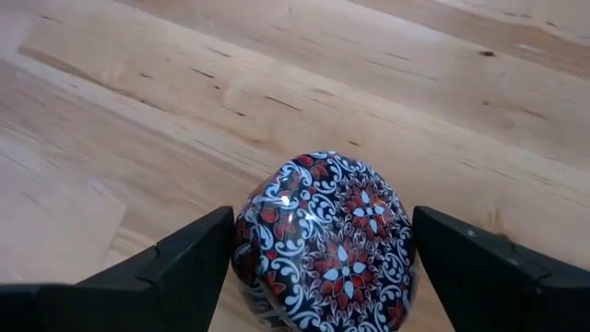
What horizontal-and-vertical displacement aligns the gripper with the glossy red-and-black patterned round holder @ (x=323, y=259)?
left 4 millimetres, down 0 millimetres
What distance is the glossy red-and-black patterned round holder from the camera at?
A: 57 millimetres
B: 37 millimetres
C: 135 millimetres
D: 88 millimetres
D
